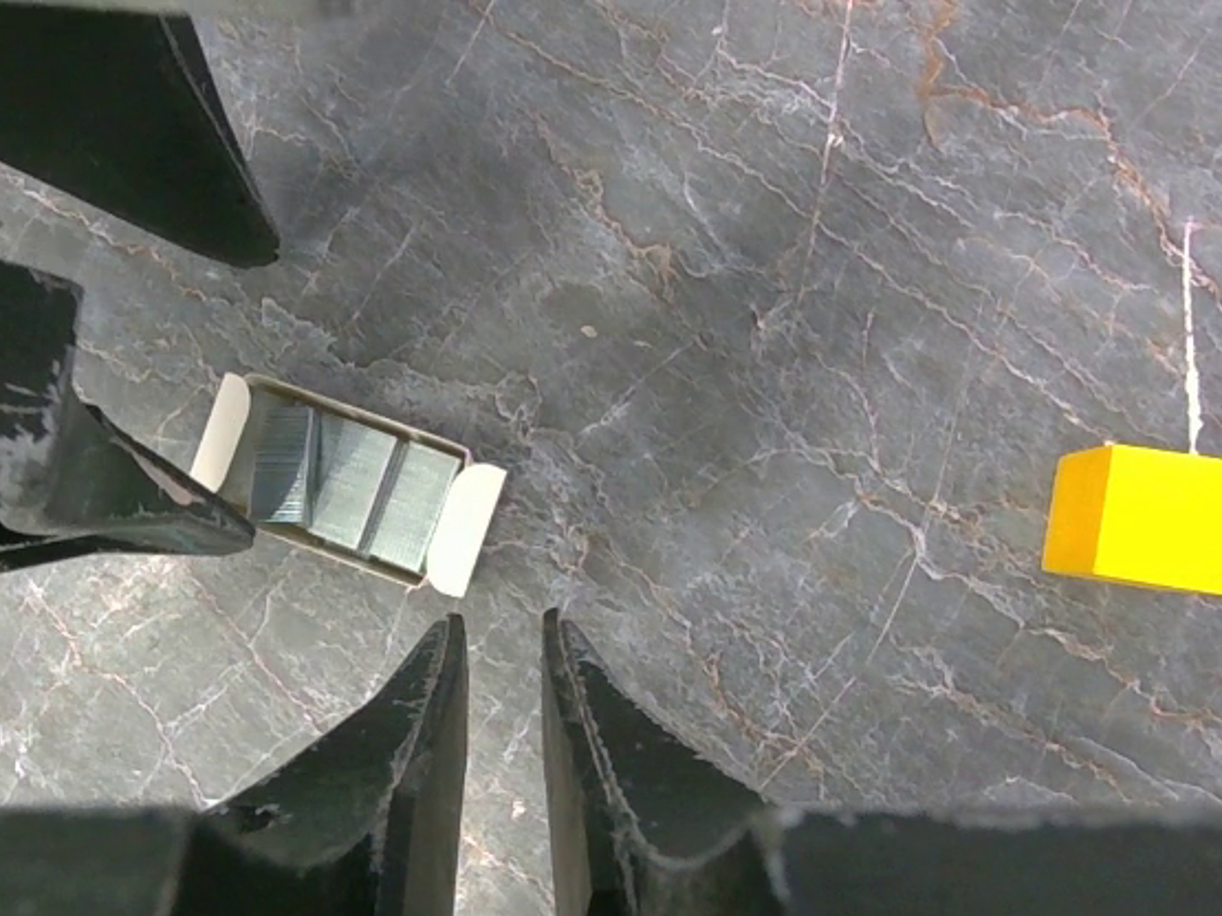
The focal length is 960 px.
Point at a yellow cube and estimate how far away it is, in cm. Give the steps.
Location: (1150, 507)
Endpoints: (1137, 585), (1158, 450)
Size in the image = √((1158 − 1137)² + (585 − 450)²) = 137 px
Real size ≈ 2.6 cm
Depth = focal length × real size ÷ size in the image = 960 × 2.6 ÷ 137 = 18.2 cm
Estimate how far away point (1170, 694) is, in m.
0.20
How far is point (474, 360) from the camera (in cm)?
21.9
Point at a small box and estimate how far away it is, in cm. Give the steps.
Location: (404, 489)
Endpoints: (205, 432), (484, 533)
Size in the image = √((484 − 205)² + (533 − 432)²) = 297 px
Real size ≈ 6.5 cm
Depth = focal length × real size ÷ size in the image = 960 × 6.5 ÷ 297 = 21.0 cm
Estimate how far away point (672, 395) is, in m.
0.21
